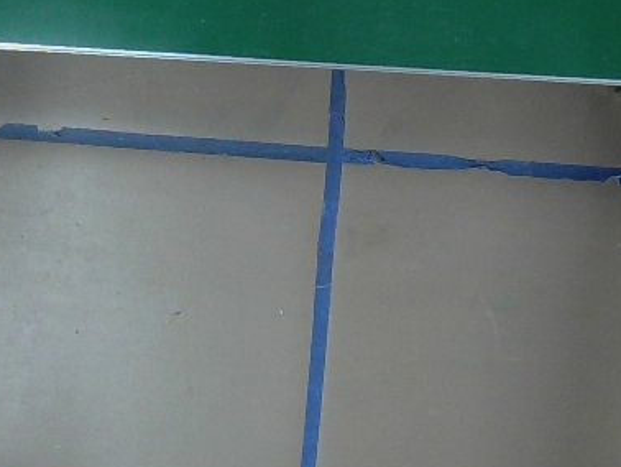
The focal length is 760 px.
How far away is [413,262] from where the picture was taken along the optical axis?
0.495 m

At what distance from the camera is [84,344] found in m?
0.502

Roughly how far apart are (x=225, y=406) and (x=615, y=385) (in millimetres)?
256

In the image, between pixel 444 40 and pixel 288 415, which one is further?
pixel 288 415

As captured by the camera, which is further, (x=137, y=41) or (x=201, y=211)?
(x=201, y=211)

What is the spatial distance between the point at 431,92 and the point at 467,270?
0.116 meters

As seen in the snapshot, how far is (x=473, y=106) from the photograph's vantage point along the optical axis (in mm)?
483

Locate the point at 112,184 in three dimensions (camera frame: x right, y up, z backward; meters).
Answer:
(-0.127, 0.031, -0.490)

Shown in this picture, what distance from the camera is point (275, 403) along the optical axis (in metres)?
0.507

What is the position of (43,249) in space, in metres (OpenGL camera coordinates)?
(-0.173, -0.010, -0.495)

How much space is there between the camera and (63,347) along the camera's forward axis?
50.2cm

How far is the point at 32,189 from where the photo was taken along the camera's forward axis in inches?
19.29

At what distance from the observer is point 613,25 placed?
408 millimetres

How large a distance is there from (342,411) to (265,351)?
6.5 cm

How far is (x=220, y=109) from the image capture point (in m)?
0.484

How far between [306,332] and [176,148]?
0.478 feet

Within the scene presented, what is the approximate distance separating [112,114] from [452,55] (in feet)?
0.709

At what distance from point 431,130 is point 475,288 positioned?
4.18 inches

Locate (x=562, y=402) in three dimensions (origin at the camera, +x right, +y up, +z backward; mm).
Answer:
(166, -111, -506)

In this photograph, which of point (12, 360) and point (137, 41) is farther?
point (12, 360)

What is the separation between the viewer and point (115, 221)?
1.616ft
